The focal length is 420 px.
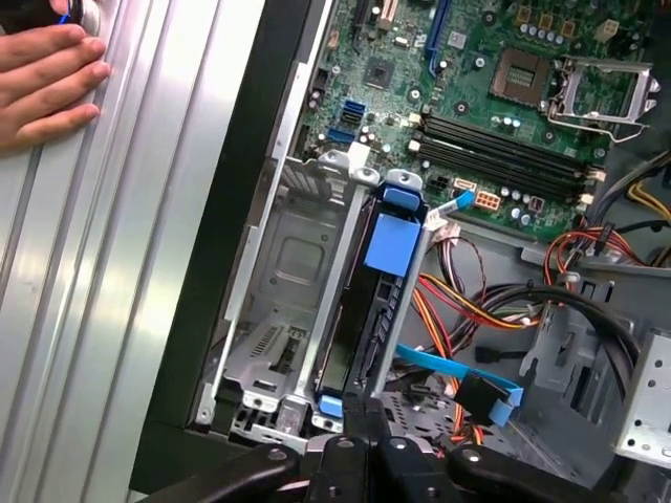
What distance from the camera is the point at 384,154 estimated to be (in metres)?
0.33

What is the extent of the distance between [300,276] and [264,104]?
191 mm

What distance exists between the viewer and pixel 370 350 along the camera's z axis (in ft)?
0.67

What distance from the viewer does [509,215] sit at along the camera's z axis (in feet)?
1.09

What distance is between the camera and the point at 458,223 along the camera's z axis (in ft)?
1.14

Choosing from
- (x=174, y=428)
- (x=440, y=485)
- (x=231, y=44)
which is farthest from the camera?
(x=231, y=44)

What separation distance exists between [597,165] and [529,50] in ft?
0.35

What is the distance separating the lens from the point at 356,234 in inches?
7.97

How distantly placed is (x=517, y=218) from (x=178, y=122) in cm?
29.1

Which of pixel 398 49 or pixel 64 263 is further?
pixel 64 263

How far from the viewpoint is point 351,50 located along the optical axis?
328 millimetres

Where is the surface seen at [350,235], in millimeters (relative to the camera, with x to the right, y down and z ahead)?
(7, -11, 200)

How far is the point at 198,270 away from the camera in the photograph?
0.595ft

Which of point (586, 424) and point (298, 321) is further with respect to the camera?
point (298, 321)

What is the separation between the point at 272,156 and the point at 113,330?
264mm

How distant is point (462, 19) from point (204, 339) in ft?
1.02

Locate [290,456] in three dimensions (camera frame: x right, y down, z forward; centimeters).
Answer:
(-1.1, 5.1, 10.5)

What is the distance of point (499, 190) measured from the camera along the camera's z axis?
0.33 m

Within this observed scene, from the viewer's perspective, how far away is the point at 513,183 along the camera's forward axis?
0.33 m

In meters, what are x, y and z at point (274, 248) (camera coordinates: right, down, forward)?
(-0.052, -0.007, 0.350)

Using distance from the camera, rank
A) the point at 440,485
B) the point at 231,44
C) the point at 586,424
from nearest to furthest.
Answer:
the point at 440,485, the point at 586,424, the point at 231,44

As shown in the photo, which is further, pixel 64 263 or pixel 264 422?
pixel 64 263

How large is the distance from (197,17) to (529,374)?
39.1 cm
